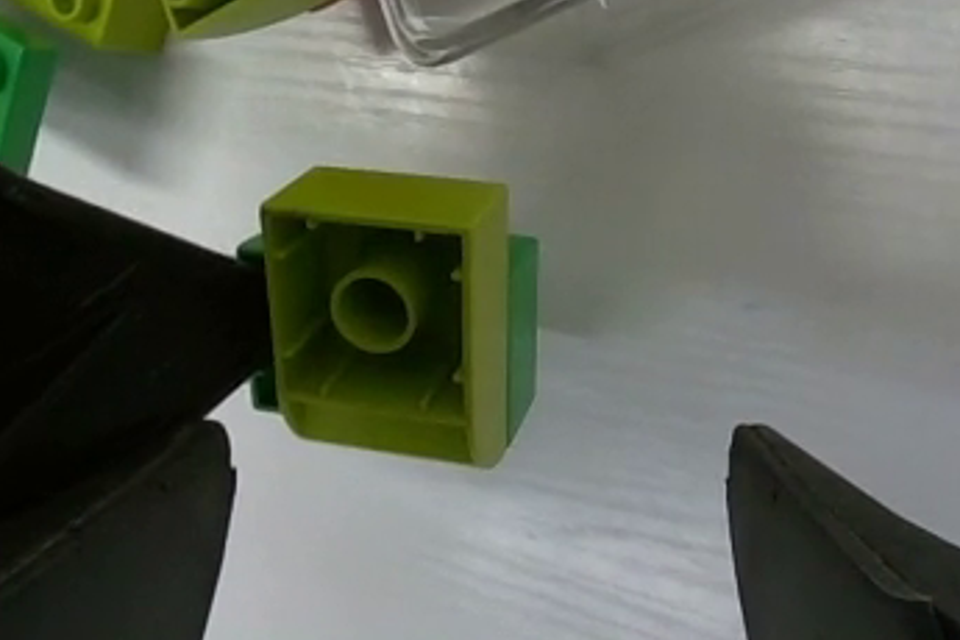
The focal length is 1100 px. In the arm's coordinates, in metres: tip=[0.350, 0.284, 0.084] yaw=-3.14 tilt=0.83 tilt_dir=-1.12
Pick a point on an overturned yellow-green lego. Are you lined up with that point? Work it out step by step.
Overturned yellow-green lego: at (388, 315)
Spot straight below the gripper: (636, 365)
Offset right in the picture ≈ -0.019 m
Offset up in the picture ≈ 0.016 m
Picture right, in the arm's axes = (cos(yaw), sin(yaw)) = (cos(-3.14), sin(-3.14)) = (-1.000, -0.002)
Picture up, in the arm's axes = (-sin(yaw), cos(yaw)) = (0.002, -1.000)
Move = offset right · picture right + offset up · picture up = -0.019 · (-1.000, -0.002) + 0.016 · (0.002, -1.000) = (0.019, -0.016) m
Target = tip + move = (0.350, 0.284) + (0.019, -0.016) = (0.369, 0.268) m
Distance to move = √(0.019² + (-0.016)²) = 0.025 m
Lined up (within 0.02 m)? 0.025 ≥ 0.02, so no
